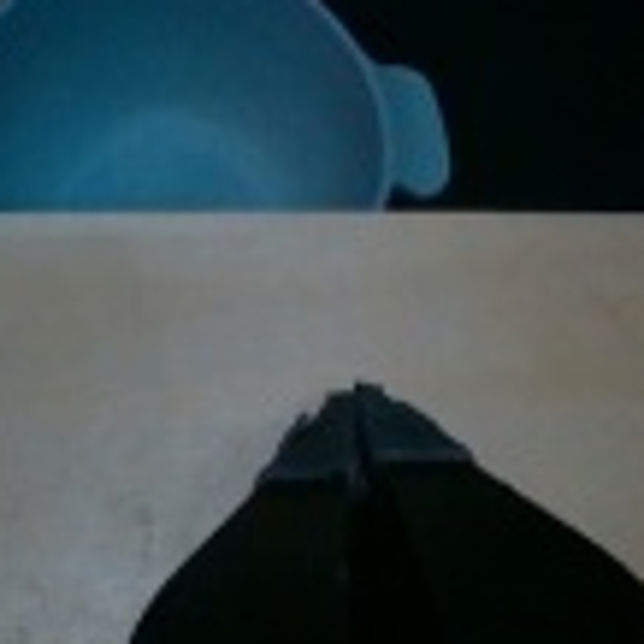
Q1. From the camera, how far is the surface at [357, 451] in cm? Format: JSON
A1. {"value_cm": 12.1}

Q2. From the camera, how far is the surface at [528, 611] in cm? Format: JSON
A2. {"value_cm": 8.4}

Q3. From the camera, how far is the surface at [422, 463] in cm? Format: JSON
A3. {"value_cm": 11.3}

